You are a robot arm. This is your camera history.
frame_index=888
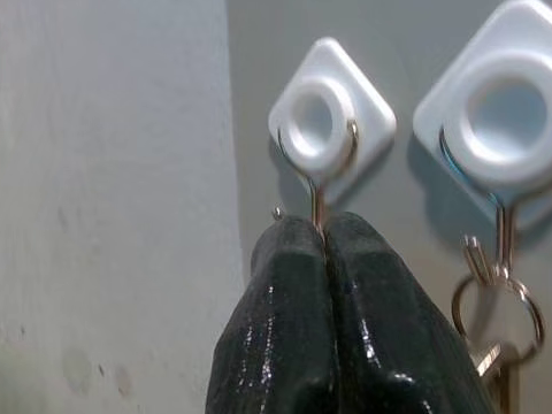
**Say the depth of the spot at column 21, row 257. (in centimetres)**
52.6 centimetres

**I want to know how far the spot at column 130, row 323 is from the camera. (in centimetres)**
31.6 centimetres

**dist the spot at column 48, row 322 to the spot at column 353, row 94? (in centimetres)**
45.1 centimetres

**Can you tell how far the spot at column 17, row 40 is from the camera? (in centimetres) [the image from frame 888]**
41.3 centimetres

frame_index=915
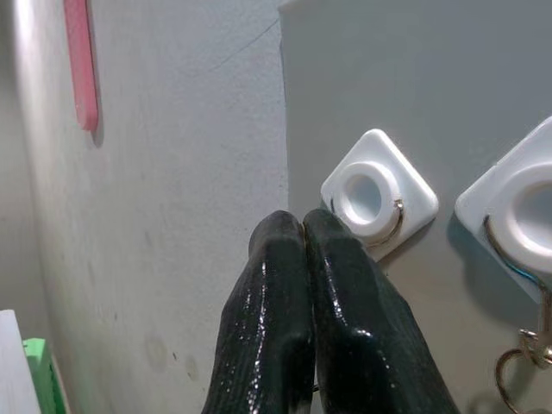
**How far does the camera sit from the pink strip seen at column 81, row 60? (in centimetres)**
47.2 centimetres

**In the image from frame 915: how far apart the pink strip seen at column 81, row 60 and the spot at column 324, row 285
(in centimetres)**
53.3 centimetres

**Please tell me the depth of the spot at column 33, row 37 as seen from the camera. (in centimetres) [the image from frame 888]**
38.0 centimetres

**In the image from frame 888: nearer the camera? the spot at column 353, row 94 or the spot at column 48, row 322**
the spot at column 353, row 94

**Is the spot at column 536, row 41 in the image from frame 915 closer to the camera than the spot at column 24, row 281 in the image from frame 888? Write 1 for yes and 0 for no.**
1

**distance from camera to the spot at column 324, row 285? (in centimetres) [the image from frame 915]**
6.6 centimetres

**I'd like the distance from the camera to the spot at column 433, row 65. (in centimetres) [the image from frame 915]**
11.5 centimetres

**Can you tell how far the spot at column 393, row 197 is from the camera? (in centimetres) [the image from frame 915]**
12.3 centimetres

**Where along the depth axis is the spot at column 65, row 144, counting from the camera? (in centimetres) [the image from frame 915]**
73.0 centimetres

